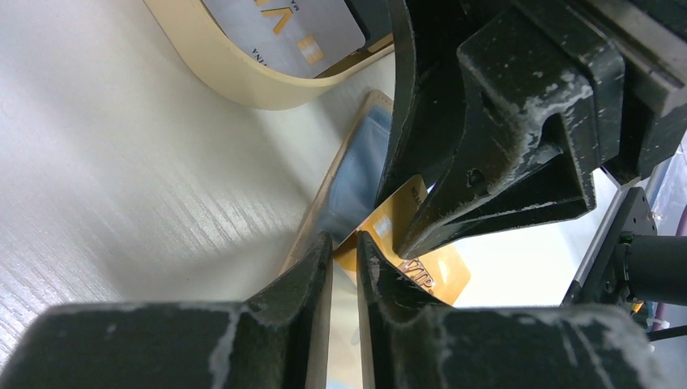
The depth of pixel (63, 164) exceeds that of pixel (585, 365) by 3.3 in.
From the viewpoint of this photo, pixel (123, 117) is 4.9 in away.
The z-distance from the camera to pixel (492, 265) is 9.4 in.
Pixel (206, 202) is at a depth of 5.5 in.
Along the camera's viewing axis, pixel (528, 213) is 5.4 in out.
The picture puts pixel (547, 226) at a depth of 11.2 in.
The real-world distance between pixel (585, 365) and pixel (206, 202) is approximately 5.3 in.
